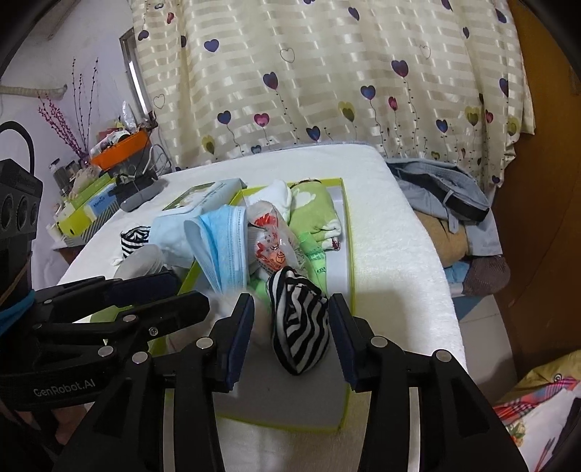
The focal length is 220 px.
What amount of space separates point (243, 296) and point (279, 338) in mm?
35

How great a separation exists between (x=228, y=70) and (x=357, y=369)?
78.9cm

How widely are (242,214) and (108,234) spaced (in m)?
0.509

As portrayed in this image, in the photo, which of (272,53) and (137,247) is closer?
(137,247)

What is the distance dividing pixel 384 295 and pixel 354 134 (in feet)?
2.098

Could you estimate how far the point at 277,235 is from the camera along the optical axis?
0.170 metres

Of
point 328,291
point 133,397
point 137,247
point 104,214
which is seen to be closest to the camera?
point 133,397

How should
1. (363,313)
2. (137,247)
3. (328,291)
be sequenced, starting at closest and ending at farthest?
(363,313) < (328,291) < (137,247)

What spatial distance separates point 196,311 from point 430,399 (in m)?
0.120

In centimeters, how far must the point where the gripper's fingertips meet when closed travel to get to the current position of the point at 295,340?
2.3

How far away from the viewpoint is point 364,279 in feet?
0.647

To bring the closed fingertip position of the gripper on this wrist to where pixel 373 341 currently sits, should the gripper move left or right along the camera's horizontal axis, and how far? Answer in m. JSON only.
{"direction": "right", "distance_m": 0.032}

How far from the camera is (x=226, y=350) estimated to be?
2.97 inches

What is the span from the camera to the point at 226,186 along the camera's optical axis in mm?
296

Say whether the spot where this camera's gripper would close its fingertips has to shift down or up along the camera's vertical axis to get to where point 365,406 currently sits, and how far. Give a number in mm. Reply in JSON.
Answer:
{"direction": "down", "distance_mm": 73}

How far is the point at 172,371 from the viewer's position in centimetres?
6.5

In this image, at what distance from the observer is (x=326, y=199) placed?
24.9 centimetres

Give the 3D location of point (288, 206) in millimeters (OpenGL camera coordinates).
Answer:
(-1, 39, -236)

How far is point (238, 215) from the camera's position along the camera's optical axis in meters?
0.174

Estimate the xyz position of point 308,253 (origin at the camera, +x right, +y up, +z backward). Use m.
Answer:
(0.018, -0.010, -0.211)

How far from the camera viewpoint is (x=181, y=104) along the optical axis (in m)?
0.570

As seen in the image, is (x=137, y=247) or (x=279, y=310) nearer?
(x=279, y=310)

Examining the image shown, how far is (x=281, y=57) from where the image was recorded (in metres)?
0.474

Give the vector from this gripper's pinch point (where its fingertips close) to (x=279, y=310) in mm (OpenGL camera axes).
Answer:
(-7, -5, -4)

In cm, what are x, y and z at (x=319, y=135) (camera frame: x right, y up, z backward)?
(9.4, 33.4, -63.4)

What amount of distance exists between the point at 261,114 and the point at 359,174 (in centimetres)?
46.8

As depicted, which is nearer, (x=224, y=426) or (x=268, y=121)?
(x=224, y=426)
